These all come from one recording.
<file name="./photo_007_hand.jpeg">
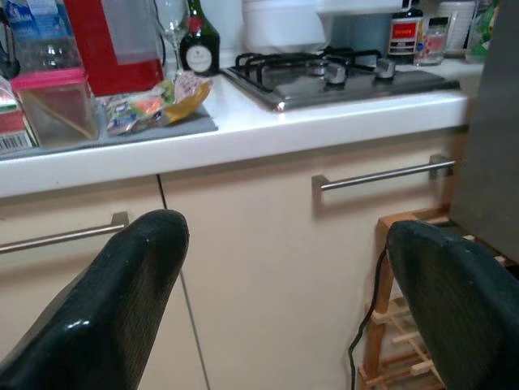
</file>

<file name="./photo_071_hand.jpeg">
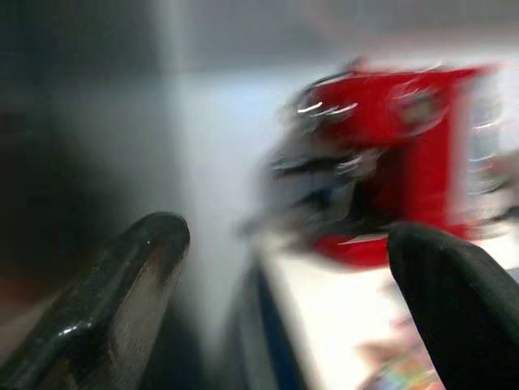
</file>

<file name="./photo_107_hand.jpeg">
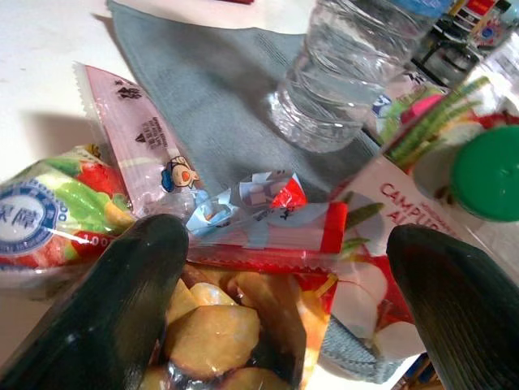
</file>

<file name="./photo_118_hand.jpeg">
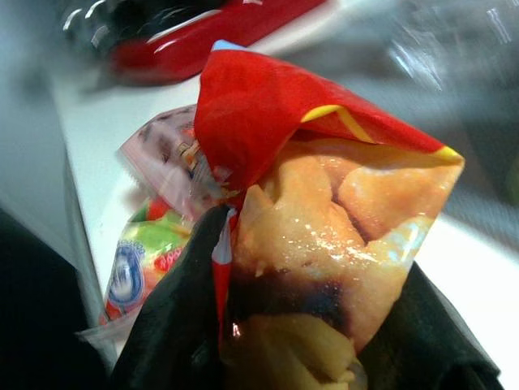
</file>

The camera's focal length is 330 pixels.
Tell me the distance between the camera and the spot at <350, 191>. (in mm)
62
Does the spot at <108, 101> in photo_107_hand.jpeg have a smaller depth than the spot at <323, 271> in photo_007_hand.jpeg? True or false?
true
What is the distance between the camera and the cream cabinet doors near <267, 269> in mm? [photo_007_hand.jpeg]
478
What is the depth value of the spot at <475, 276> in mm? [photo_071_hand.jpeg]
67
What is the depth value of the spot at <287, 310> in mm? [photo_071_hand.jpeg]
402
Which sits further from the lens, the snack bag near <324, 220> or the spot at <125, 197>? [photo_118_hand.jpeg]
spot at <125, 197>
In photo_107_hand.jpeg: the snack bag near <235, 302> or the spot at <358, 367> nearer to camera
snack bag near <235, 302>
